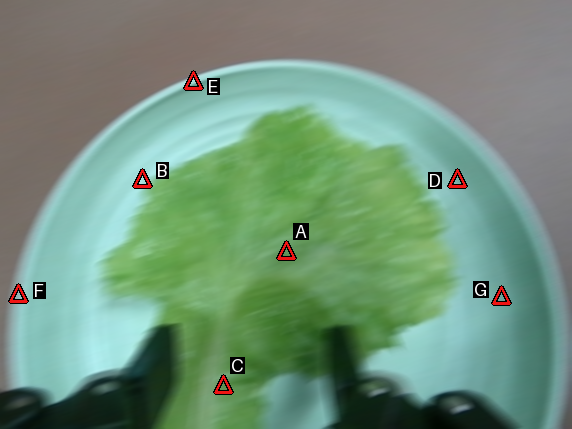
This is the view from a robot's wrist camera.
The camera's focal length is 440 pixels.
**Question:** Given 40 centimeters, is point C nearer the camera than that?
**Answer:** Yes

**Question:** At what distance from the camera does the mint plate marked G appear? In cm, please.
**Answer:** About 18.0 centimeters

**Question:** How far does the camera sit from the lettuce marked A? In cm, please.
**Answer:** About 16.4 centimeters

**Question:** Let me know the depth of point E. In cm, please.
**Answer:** About 18.3 centimeters

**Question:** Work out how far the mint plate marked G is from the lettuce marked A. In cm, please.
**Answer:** About 9.1 centimeters

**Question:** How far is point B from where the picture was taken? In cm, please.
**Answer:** About 18.5 centimeters

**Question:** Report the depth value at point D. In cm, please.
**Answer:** About 19.3 centimeters

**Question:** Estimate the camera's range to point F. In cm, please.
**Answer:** About 15.3 centimeters

